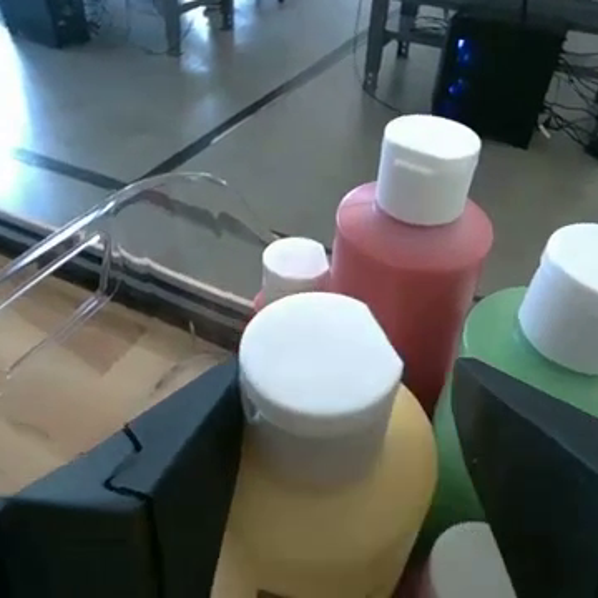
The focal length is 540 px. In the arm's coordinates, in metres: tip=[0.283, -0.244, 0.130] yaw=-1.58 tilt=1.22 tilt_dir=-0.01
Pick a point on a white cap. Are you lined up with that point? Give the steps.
White cap: at (429, 156)
Where the gripper would land, going straight down: (361, 385)
Offset right in the image ≈ 0.020 m
Offset up in the image ≈ 0.060 m
Image right, in the arm's axes = (cos(yaw), sin(yaw)) = (cos(-1.58), sin(-1.58)) = (-0.009, -1.000)
Image up, in the arm's axes = (-sin(yaw), cos(yaw)) = (1.000, -0.009)
Move = offset right × image right + offset up × image up = 0.020 × (-0.009, -1.000) + 0.060 × (1.000, -0.009) = (0.060, -0.021) m
New position = tip + move = (0.283, -0.244) + (0.060, -0.021) = (0.343, -0.265) m
Length of the move = √(0.060² + (-0.021)²) = 0.064 m
Lined up (within 0.02 m)? 0.064 ≥ 0.02, so no
